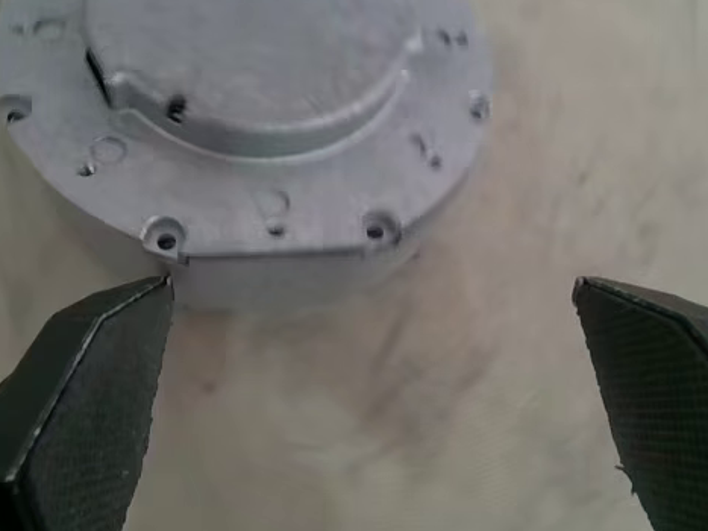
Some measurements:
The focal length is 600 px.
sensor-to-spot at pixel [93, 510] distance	0.07 metres
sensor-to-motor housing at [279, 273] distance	0.11 metres
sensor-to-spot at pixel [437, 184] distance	0.12 metres
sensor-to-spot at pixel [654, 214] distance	0.17 metres
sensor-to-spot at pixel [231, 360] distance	0.13 metres
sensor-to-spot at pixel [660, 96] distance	0.19 metres
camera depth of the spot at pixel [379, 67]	0.11 metres
